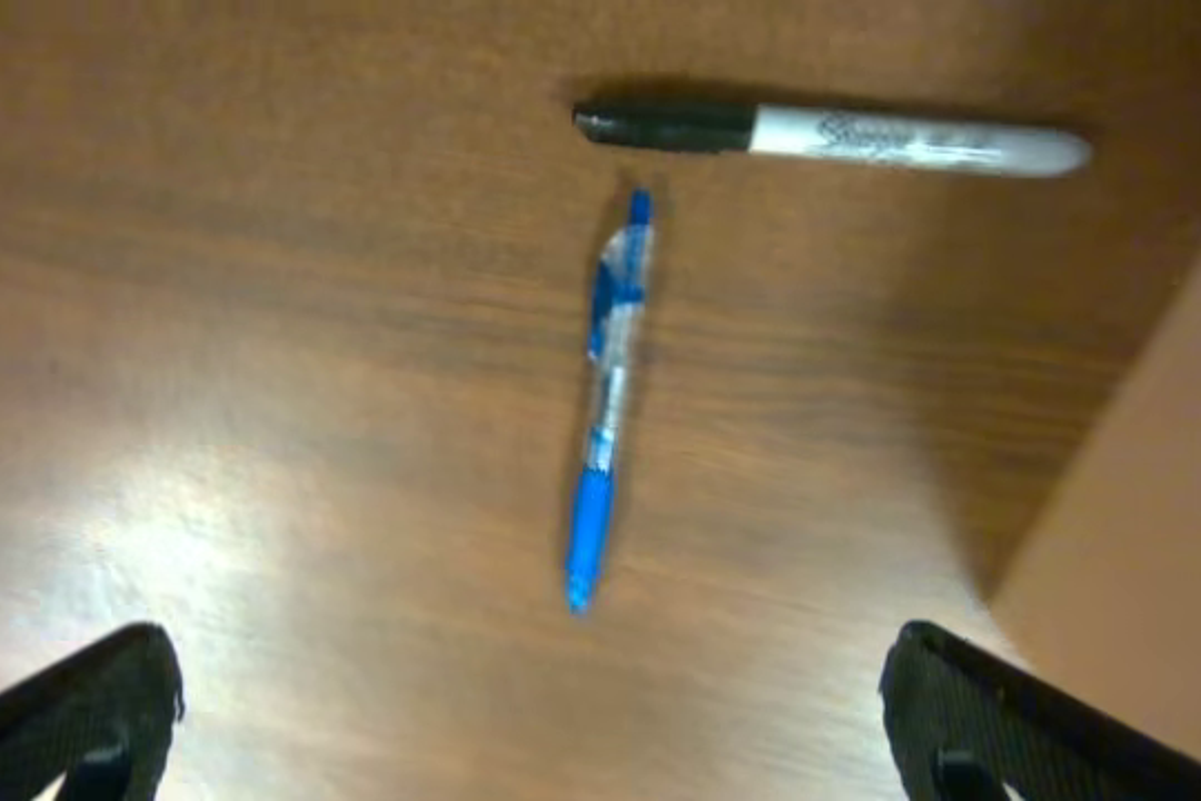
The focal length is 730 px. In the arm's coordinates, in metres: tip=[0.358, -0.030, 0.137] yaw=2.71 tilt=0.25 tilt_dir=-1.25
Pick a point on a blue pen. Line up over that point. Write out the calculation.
Blue pen: pixel (601, 446)
Where the gripper would land: (614, 386)
Error right in the image ≈ -0.003 m
Error up in the image ≈ -0.020 m
Image right, in the arm's axes = (cos(yaw), sin(yaw)) = (cos(2.71), sin(2.71)) = (-0.908, 0.418)
Image up, in the arm's axes = (-sin(yaw), cos(yaw)) = (-0.418, -0.908)
Move = error right × image right + error up × image up = -0.003 × (-0.908, 0.418) + (-0.020) × (-0.418, -0.908) = (0.011, 0.017) m
Target = tip + move = (0.358, -0.030) + (0.011, 0.017) = (0.369, -0.013) m
Distance to move = √(0.011² + 0.017²) = 0.02025 m
Lined up to begin with (within 0.02 m)? 0.02025 ≥ 0.02, so no
